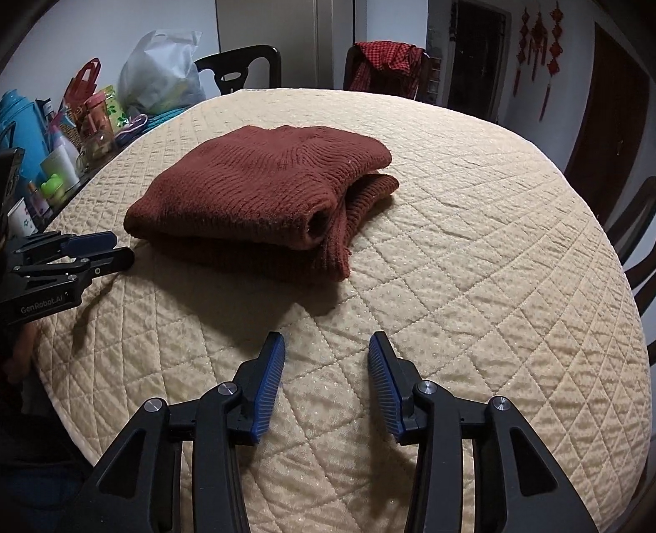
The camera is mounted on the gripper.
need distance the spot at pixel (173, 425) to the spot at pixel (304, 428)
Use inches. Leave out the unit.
2.2
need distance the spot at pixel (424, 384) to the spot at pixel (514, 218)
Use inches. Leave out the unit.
8.3
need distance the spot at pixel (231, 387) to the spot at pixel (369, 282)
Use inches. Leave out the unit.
3.9
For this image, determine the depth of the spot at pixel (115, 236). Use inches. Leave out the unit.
7.1
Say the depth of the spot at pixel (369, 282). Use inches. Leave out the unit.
5.9
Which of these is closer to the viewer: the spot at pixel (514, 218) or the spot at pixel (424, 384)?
spot at pixel (424, 384)
